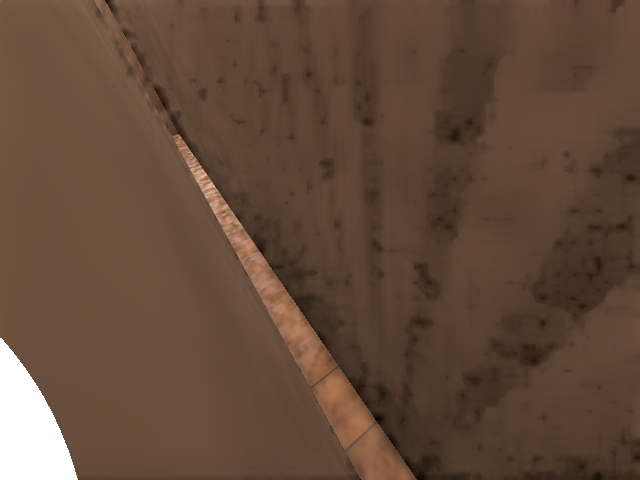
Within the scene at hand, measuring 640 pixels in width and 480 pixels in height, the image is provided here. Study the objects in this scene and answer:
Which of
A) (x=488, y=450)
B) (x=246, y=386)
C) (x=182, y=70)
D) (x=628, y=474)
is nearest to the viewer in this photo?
(x=246, y=386)

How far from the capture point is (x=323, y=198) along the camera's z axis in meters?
0.17

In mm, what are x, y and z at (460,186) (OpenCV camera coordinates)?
(45, -17, 76)

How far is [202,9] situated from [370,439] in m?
0.66

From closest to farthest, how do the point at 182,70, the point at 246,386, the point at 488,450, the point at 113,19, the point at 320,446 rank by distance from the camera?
1. the point at 246,386
2. the point at 320,446
3. the point at 488,450
4. the point at 182,70
5. the point at 113,19

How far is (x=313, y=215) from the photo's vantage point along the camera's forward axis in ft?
0.68

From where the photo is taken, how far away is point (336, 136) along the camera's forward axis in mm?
120

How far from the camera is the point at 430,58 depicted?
65 mm

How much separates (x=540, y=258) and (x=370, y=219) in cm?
7.5

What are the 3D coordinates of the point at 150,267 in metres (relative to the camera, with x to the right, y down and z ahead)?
(-0.024, 0.004, 0.034)

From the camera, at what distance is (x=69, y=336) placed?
15 mm

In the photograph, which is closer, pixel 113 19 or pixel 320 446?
pixel 320 446

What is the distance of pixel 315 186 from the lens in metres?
0.17

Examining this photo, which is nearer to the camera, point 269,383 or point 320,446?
point 269,383

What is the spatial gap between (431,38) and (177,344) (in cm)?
8.7

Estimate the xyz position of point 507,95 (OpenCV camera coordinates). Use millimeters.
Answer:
(43, -33, 55)

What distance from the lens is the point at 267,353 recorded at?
0.372 ft

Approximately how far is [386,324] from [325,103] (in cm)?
15.7

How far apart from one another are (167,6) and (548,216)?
1.419 feet

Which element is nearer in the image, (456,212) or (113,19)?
(456,212)

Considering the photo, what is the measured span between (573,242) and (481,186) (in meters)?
0.03

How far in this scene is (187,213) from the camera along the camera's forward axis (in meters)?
0.11

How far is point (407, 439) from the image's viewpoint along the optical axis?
31.9 centimetres
